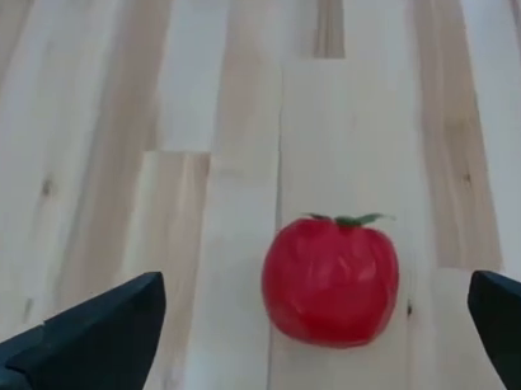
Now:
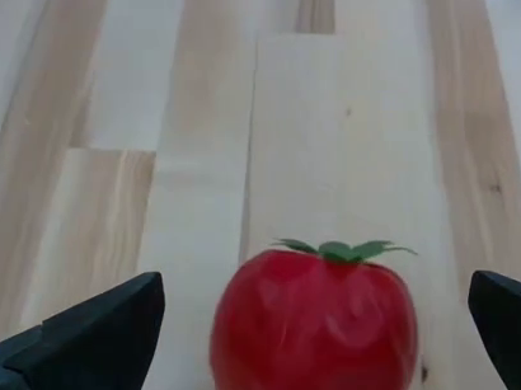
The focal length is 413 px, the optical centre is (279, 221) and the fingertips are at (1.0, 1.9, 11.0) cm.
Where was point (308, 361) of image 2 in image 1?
[326, 286]
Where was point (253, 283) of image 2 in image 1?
[290, 239]
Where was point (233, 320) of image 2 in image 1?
[277, 261]
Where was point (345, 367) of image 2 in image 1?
[350, 290]
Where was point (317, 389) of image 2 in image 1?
[332, 303]
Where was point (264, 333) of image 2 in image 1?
[298, 269]
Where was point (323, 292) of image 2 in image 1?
[336, 245]
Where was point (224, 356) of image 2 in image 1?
[271, 285]
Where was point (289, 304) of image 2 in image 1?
[315, 252]
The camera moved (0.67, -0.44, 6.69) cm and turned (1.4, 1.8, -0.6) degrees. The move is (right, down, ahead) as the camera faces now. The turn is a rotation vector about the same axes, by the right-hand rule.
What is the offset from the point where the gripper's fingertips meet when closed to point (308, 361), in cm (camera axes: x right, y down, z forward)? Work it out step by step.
Same point in image 1: (326, 286)
Lens distortion: small
With the camera's turn undone = (326, 286) rotated by (-1.4, -1.8, 0.6) degrees = (312, 297)
Disparity in y = 297 − 361 = -64 px
Pixels from centre = 297 − 221 = 76 px
Depth = (focal length × move down − pixels from centre × move ahead) ÷ disparity = (413 × (-0.44) − 76 × 6.69) ÷ (-64) = (-181.72 − 508.44) ÷ (-64) = -690.16 ÷ (-64) = 10.8 cm
Right of the camera = (x − centre x) × depth ÷ focal length = (308 − 279) × 10.8 ÷ 413 = 0.8 cm
Down from the camera = (y − centre y) × depth ÷ focal length = (361 − 221) × 10.8 ÷ 413 = 3.7 cm
Offset = (right, down, depth) − fingertips = (0.8, 3.7, 10.8) − (1.0, 1.9, 11.0) = (-0.2, 1.8, -0.2) cm
If I closed now, would that point be between the fingertips? maybe
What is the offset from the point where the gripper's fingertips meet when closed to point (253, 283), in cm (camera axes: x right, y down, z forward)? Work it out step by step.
Same point in image 1: (290, 239)
Lens distortion: small
With the camera's turn undone = (290, 239) rotated by (-1.4, -1.8, 0.6) degrees = (277, 249)
Disparity in y = 249 − 283 = -34 px
Pixels from centre = 249 − 221 = 28 px
Depth = (focal length × move down − pixels from centre × move ahead) ÷ disparity = (413 × (-0.44) − 28 × 6.69) ÷ (-34) = (-181.72 − 187.32) ÷ (-34) = -369.04 ÷ (-34) = 10.9 cm
Right of the camera = (x − centre x) × depth ÷ focal length = (253 − 279) × 10.9 ÷ 413 = -0.7 cm
Down from the camera = (y − centre y) × depth ÷ focal length = (283 − 221) × 10.9 ÷ 413 = 1.6 cm
Offset = (right, down, depth) − fingertips = (-0.7, 1.6, 10.9) − (1.0, 1.9, 11.0) = (-1.7, -0.3, -0.1) cm
If I closed now, would that point be between the fingertips? yes
